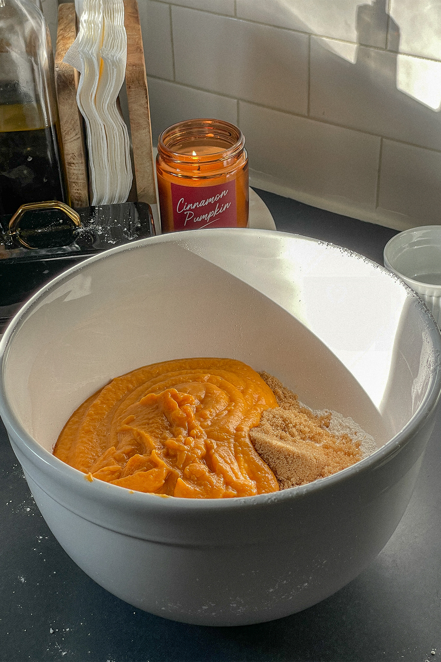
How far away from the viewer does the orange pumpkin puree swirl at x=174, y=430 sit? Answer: Approximately 68.5 centimeters.
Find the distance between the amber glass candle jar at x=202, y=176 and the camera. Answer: Approximately 81.1 centimeters.
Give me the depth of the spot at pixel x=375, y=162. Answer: Approximately 93.1 centimeters.
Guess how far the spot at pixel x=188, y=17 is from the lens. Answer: Approximately 97.9 centimeters.
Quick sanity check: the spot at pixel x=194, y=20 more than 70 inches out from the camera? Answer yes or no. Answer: No.
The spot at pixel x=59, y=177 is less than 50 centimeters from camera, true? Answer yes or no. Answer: No.
